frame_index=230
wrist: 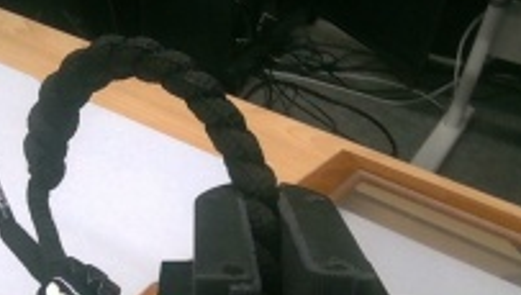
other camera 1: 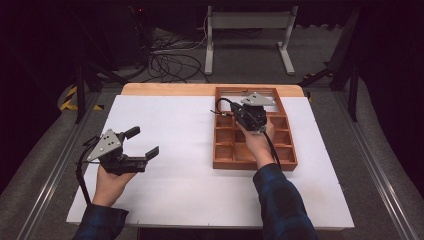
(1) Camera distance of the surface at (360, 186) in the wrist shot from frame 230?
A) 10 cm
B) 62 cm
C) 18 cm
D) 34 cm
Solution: D)
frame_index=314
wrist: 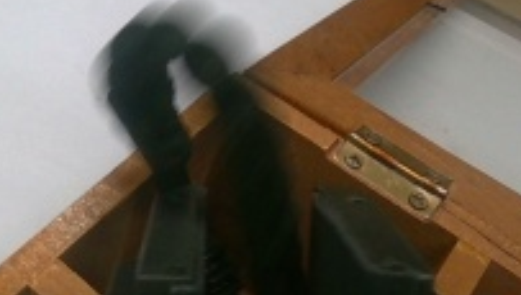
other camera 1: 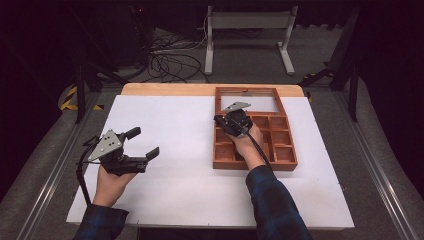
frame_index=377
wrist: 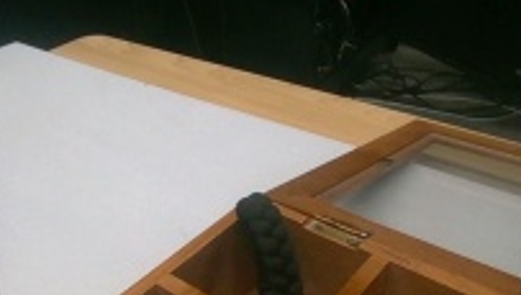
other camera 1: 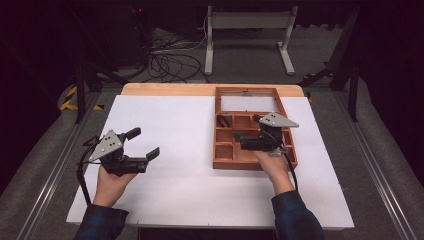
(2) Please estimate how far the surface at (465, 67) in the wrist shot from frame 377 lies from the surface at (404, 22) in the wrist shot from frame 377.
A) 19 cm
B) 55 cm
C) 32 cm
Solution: C)
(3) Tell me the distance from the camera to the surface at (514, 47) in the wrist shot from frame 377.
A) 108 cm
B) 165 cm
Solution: B)
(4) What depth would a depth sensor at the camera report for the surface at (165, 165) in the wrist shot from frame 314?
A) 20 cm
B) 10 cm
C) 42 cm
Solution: B)
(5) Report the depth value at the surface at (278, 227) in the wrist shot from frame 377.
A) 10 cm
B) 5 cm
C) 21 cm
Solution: C)
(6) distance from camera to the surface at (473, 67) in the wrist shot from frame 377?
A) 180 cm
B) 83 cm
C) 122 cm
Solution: A)
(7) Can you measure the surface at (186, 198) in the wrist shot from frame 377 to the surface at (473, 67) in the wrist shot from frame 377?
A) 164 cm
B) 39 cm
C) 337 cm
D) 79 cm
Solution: A)
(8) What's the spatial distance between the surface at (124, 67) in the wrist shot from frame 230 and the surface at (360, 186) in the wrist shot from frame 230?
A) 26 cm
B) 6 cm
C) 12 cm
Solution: A)
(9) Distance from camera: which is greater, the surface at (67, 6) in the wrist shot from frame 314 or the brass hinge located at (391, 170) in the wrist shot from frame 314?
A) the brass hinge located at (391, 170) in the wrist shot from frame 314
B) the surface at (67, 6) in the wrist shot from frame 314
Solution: B)
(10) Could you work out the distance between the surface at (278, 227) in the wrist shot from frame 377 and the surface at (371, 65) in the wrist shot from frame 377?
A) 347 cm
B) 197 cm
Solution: B)
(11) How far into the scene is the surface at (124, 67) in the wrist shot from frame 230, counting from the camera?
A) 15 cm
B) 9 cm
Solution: B)
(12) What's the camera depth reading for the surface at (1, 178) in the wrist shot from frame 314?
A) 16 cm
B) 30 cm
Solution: A)
